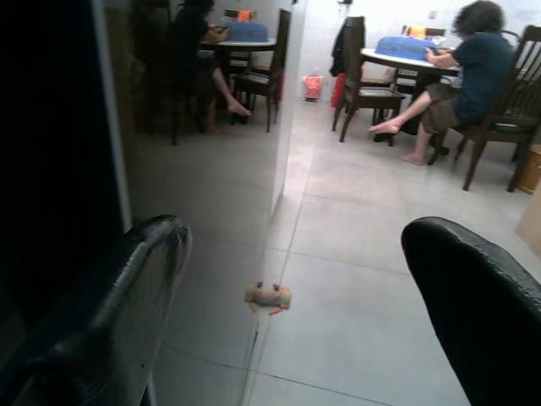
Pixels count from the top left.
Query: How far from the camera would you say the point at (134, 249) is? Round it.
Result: About 7cm.
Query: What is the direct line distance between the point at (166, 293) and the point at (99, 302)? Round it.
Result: About 2cm.
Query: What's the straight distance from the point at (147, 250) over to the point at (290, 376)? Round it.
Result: About 97cm.
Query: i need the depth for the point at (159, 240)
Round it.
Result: About 8cm.
